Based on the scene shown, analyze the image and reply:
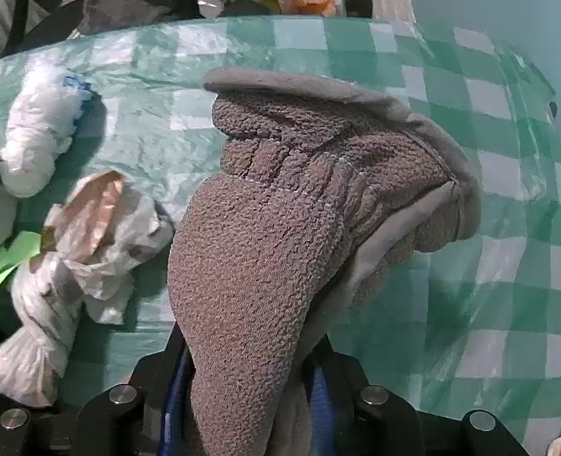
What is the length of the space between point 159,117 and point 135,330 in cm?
13.6

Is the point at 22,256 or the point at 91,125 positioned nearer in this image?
the point at 22,256

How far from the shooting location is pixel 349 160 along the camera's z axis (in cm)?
8.8

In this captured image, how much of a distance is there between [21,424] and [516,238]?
0.257 metres

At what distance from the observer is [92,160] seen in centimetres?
21.9

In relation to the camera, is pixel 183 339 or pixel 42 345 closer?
pixel 183 339

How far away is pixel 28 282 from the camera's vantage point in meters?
0.162

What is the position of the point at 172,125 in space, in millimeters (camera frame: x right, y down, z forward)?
(-69, -66, 223)

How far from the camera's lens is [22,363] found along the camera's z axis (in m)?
0.148

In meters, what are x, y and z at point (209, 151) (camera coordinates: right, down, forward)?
(-0.043, -0.047, 0.218)

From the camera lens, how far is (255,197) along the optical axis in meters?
0.088

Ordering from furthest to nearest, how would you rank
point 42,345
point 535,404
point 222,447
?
1. point 535,404
2. point 42,345
3. point 222,447

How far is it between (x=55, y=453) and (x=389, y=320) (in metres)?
0.175

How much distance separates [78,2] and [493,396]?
0.829 metres

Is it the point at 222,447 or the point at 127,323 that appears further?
the point at 127,323

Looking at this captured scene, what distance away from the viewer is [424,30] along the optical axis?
0.238 meters

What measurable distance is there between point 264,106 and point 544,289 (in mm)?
220

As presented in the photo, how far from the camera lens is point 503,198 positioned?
20.9cm

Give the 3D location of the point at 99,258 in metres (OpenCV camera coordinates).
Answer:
(-0.095, 0.016, 0.178)

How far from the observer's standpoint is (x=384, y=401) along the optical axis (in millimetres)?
75

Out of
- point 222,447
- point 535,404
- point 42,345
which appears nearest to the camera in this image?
point 222,447

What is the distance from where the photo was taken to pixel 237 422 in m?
0.080
